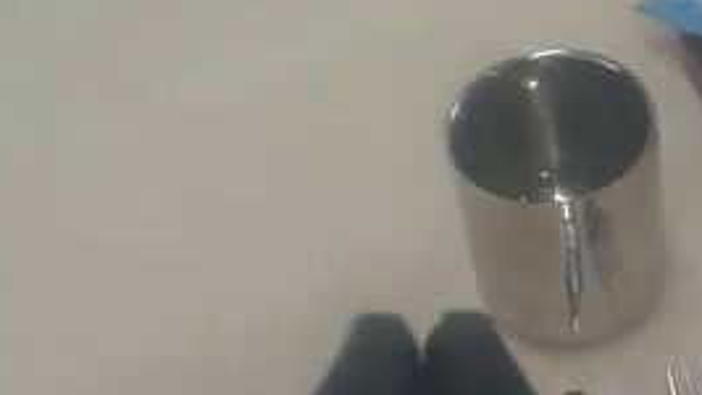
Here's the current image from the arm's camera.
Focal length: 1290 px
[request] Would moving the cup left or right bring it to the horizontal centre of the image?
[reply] Left
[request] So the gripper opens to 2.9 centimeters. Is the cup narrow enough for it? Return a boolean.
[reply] False
